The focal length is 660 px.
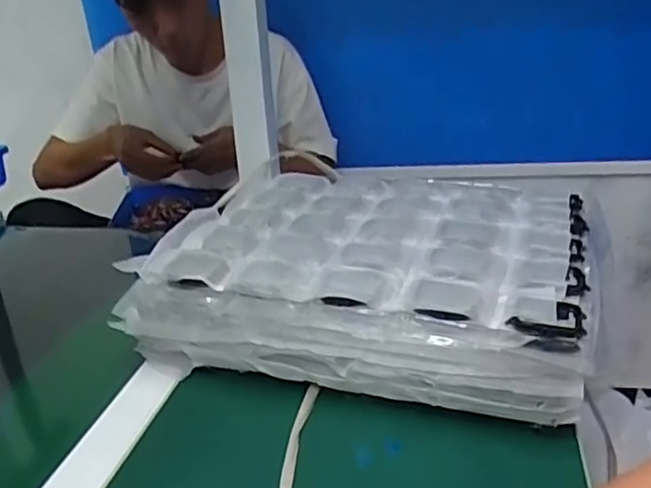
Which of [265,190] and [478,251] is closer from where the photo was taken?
[478,251]

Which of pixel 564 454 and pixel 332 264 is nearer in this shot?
pixel 564 454

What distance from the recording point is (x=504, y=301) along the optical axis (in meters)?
0.440

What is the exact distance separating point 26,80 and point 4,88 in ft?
0.192

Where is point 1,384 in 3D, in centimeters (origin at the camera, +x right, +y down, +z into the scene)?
(-47.7, 20.6, 94.9)

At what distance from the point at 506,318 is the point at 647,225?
2.394 ft

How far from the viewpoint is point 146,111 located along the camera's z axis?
118.4 cm

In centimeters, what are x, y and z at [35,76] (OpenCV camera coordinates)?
(-55.0, -31.7, 125.8)

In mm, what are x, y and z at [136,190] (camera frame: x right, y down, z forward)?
(-333, -94, 1162)

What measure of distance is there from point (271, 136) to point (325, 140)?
34.1cm

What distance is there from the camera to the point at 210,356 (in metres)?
0.498

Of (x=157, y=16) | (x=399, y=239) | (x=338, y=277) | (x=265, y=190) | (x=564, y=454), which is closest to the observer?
(x=564, y=454)

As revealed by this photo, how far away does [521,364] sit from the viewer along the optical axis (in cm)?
41.8

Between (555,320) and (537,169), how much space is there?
62.4 centimetres

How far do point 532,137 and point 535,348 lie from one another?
790 mm

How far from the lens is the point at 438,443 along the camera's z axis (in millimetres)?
433

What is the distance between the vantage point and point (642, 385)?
1.230 meters

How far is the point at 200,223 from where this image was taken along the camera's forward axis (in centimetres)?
57.2

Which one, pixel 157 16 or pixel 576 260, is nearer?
pixel 576 260

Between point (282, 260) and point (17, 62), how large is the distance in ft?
3.235

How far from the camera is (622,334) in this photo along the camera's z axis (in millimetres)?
1172

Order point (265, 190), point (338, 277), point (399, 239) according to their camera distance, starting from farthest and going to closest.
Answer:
point (265, 190) > point (399, 239) > point (338, 277)

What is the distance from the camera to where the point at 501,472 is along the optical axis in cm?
41.8
